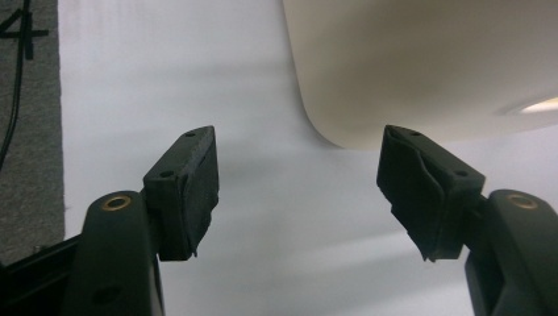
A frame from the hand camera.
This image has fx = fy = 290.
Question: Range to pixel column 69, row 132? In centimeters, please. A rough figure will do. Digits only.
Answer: 15

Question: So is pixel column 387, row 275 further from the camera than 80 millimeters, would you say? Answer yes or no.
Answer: Yes.

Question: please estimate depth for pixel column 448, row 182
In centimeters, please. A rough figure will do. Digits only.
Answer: 7

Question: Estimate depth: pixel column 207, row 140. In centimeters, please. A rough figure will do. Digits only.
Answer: 10

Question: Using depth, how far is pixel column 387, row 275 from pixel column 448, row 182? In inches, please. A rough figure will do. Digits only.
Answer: 4

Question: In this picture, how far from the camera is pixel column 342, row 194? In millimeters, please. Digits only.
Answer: 168

